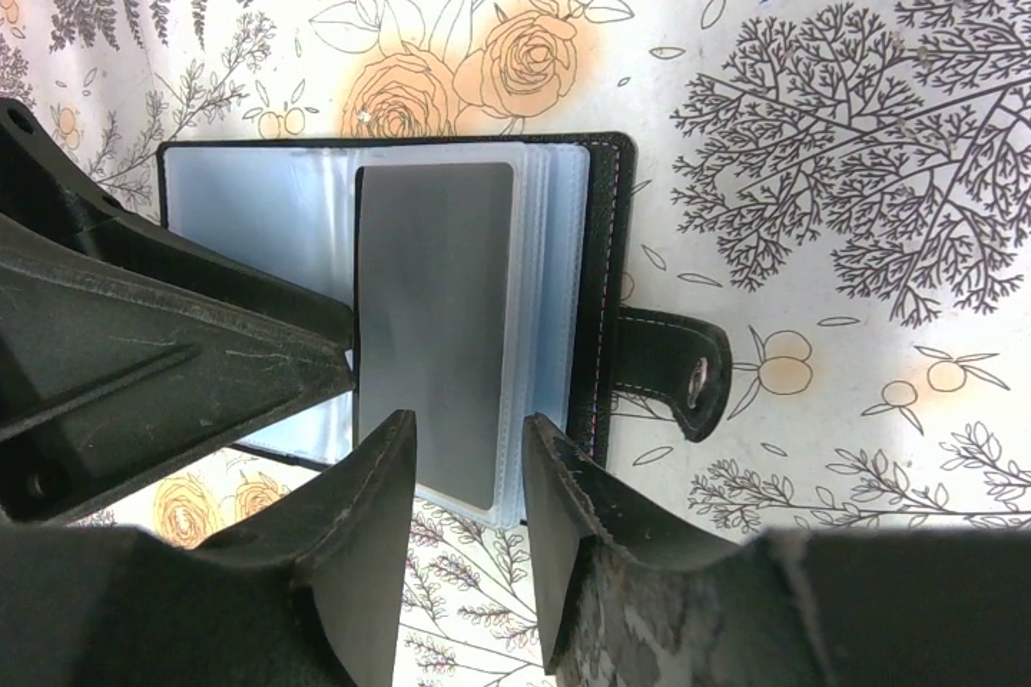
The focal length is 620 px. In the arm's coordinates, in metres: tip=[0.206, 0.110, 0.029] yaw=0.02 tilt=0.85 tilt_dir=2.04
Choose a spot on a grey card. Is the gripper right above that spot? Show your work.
Grey card: pixel (433, 225)
Spot straight below the gripper: (481, 420)
Offset right in the image ≈ -0.014 m
Offset up in the image ≈ 0.048 m
Image right, in the arm's axes = (cos(yaw), sin(yaw)) = (cos(0.02), sin(0.02)) = (1.000, 0.020)
Image up, in the arm's axes = (-sin(yaw), cos(yaw)) = (-0.020, 1.000)
Move = offset right * image right + offset up * image up = -0.014 * (1.000, 0.020) + 0.048 * (-0.020, 1.000) = (-0.015, 0.048) m
Target = tip + move = (0.206, 0.110) + (-0.015, 0.048) = (0.191, 0.158) m
Length of the move = sqrt((-0.015)^2 + 0.048^2) = 0.050 m
Lined up (within 0.02 m)? 0.050 >= 0.02, so no
